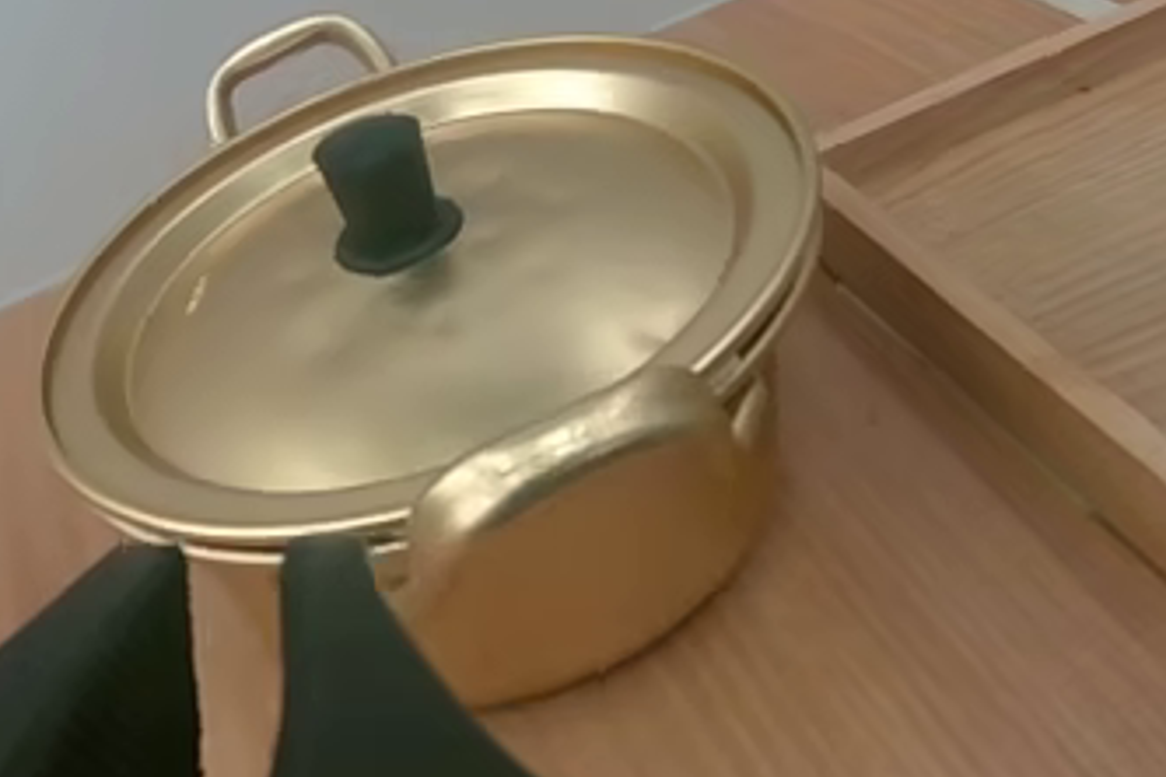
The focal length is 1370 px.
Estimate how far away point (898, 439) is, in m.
0.304
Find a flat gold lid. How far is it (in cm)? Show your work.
Pixel: (428, 260)
Edges: (58, 454), (785, 106)
Apparent span = √((785 - 58)² + (454 - 106)²) = 806 px
True span ≈ 16.6 cm
Depth = focal length × true span / apparent span = 1370 × 16.6 / 806 = 28.2 cm
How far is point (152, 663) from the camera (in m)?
0.113
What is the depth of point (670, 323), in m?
0.247
